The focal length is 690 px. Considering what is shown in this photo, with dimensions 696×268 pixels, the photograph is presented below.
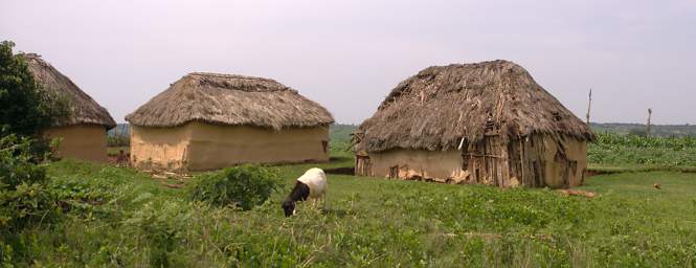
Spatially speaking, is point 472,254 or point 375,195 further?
point 375,195

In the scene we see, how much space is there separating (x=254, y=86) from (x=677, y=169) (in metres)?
14.7

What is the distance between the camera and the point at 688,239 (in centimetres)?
925

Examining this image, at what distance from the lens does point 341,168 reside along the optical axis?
2342 centimetres

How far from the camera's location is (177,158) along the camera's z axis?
2133 cm

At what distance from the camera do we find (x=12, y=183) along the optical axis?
6438 mm

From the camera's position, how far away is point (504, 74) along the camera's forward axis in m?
19.5

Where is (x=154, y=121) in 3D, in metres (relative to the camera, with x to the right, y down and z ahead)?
(-6.20, -0.39, 22.03)

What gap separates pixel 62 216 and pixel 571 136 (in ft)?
51.1

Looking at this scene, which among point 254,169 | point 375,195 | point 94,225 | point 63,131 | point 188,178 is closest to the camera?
point 94,225

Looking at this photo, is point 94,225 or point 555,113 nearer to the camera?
point 94,225

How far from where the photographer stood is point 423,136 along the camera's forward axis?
1970 cm

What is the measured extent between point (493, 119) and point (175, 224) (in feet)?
43.6

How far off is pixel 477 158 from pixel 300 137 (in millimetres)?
7638

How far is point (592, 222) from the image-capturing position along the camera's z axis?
10.7 m

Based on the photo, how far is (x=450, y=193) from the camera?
13656 mm

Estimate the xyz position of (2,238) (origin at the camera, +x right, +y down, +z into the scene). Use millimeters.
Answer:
(-2940, 886, 5852)

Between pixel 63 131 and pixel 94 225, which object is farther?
pixel 63 131

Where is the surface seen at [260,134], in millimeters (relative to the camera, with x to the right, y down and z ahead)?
(-2899, 17, 22672)

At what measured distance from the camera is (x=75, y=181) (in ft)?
25.1

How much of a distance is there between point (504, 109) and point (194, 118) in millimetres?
9135

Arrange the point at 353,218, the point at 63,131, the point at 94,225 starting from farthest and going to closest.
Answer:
the point at 63,131
the point at 353,218
the point at 94,225

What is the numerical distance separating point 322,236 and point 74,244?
7.72 feet
